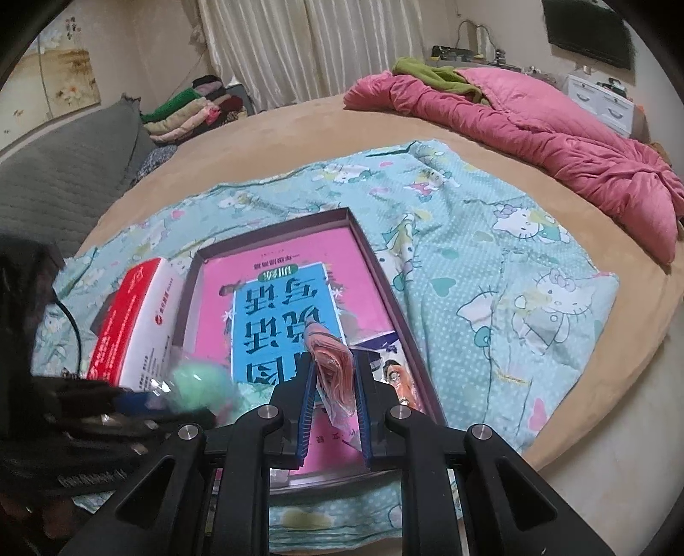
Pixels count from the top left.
[request] Under 0.4 m from the camera, the spot at pixel (x=142, y=193)? Return a boolean.
[reply] false
[request] the depth at the spot at pixel (x=399, y=222)?
[reply] 0.325 m
[request] Give the depth of the spot at pixel (x=181, y=438) relative to the camera.
[reply] 0.062 m
[request] How far does the camera sit from the spot at pixel (x=257, y=325)?
[reply] 0.270 m
